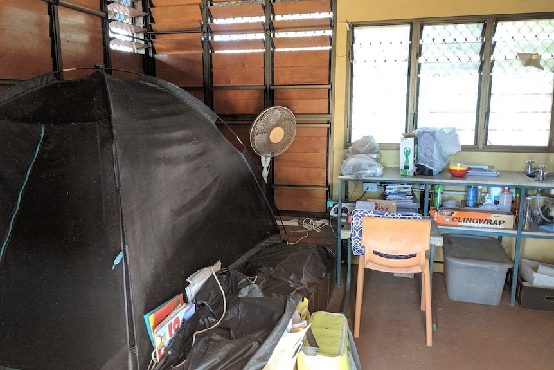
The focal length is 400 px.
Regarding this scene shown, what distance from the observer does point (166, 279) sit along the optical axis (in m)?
1.89

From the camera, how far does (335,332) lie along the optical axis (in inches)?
79.0

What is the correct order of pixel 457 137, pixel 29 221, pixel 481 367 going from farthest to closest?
pixel 457 137 > pixel 481 367 > pixel 29 221

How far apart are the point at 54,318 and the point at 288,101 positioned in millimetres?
2562

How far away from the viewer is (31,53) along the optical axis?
105 inches

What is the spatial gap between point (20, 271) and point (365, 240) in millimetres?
1787

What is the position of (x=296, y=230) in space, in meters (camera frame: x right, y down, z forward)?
(0.17, 0.40, 3.47)

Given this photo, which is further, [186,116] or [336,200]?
[336,200]

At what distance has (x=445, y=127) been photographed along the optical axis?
309 cm

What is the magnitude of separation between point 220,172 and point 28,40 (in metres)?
1.58

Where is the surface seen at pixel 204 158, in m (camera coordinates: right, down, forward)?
(-0.43, -0.16, 2.36)

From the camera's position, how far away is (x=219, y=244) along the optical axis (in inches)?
93.1

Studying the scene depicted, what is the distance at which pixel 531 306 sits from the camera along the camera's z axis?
2.81 meters

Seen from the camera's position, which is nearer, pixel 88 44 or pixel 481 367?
pixel 481 367

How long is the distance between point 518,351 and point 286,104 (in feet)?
8.29

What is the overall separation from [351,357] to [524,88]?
2.53 meters

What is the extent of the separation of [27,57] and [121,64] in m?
0.97

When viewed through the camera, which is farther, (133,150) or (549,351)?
(549,351)

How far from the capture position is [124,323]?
5.36ft

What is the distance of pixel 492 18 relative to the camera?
3080 mm

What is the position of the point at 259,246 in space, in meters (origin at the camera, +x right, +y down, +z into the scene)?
(-0.12, 0.44, 2.79)

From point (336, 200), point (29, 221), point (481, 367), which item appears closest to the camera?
point (29, 221)

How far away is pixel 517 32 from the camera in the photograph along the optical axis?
122 inches
